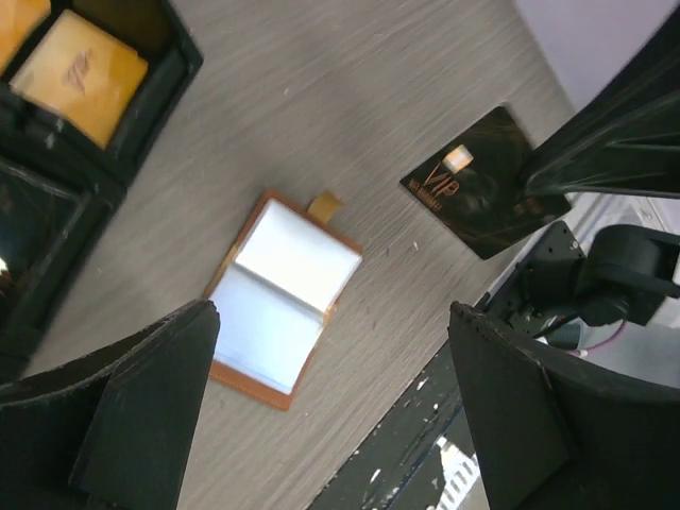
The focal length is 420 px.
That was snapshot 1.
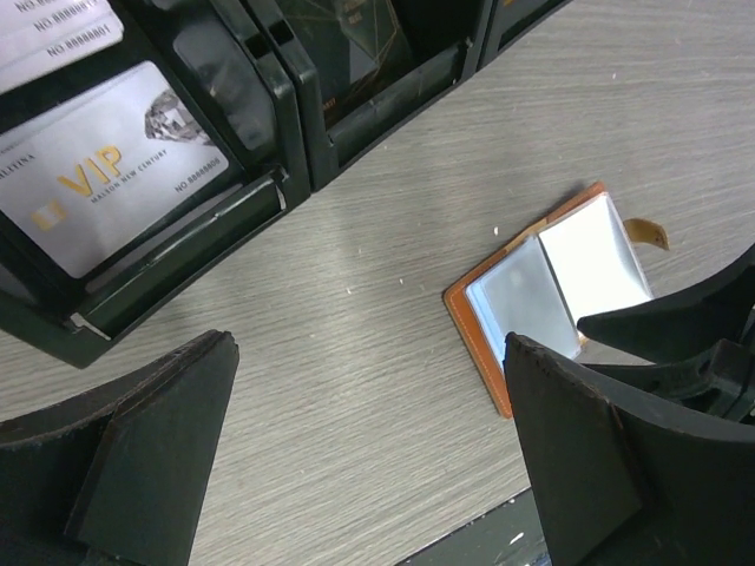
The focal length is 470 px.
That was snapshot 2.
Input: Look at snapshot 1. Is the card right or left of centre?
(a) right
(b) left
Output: a
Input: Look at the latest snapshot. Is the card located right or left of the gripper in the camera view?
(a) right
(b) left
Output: b
